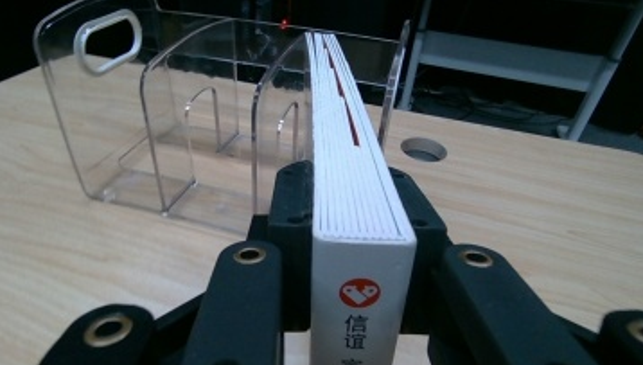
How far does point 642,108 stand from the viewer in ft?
6.061

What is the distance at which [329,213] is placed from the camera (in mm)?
75

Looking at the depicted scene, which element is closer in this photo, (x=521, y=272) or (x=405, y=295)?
(x=405, y=295)

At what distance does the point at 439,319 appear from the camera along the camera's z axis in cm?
7.6

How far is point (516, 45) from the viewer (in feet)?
5.346

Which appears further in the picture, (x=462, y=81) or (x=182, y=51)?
(x=462, y=81)

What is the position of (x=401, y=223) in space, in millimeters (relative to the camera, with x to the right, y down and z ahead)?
(15, 8, 73)

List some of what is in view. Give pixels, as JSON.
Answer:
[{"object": "rack", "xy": [135, 103]}, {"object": "book", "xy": [336, 103]}]

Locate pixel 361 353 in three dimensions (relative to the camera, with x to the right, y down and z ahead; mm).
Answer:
(8, 35, 81)

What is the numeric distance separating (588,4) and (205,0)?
4.848 feet

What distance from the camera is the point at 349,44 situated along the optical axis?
333 millimetres

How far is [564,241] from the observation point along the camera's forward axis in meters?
0.329

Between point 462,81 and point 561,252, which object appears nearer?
point 561,252

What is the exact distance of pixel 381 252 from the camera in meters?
0.069

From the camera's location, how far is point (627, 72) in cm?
177.6

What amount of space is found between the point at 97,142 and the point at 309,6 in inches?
52.70

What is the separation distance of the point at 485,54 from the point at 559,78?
31.3cm
